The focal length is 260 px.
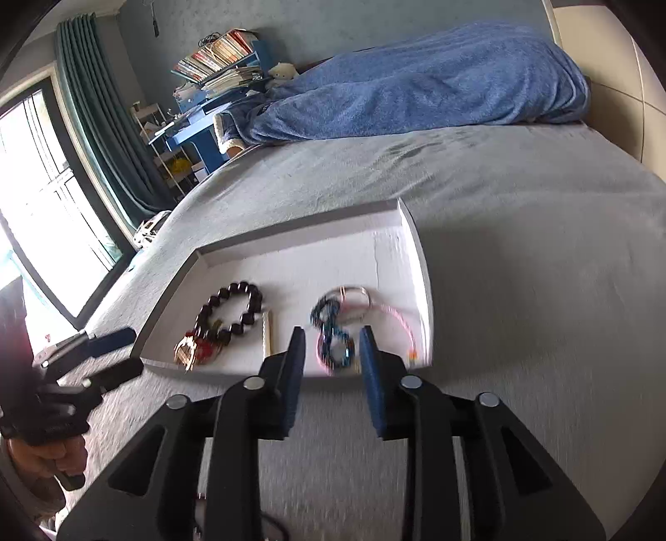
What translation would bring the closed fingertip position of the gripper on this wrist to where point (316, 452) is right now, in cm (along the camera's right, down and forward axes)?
(-1.0, 8.0, 0.7)

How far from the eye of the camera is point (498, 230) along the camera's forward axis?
0.233m

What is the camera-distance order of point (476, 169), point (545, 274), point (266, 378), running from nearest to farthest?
point (266, 378)
point (545, 274)
point (476, 169)

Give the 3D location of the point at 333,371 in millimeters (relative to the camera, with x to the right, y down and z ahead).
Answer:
(2, 71, 177)

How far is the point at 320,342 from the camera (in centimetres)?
19.9

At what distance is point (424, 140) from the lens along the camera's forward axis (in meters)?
0.528

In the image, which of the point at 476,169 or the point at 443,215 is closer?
the point at 443,215

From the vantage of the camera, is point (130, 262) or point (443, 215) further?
point (130, 262)

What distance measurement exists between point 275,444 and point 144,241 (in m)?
1.696

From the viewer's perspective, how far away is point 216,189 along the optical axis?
0.642 metres

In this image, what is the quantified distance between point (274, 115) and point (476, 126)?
0.697 meters

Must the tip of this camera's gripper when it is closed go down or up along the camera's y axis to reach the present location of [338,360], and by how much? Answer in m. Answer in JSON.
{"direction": "down", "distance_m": 0.028}

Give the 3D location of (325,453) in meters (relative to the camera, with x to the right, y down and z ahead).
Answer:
(-0.003, 0.115, 0.135)

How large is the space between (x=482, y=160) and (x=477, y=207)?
0.172m

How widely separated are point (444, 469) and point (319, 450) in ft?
0.402

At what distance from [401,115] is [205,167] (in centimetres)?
155.3

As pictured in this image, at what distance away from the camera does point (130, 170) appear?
1382 mm

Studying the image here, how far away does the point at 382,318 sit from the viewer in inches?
7.77

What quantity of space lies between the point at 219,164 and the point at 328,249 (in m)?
1.853

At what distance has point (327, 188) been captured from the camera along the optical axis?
432 mm

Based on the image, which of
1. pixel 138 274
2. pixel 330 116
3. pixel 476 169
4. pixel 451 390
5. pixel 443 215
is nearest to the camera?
pixel 451 390

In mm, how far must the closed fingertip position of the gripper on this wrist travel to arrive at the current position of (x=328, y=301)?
95

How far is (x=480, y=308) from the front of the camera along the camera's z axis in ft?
0.580

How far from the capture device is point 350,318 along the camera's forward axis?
208 millimetres

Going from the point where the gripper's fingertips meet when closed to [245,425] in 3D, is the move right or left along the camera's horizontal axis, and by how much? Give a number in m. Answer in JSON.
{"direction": "left", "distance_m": 0.024}

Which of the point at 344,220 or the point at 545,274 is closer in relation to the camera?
the point at 545,274

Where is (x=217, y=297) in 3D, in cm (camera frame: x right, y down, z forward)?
(-13.2, 2.8, 28.0)
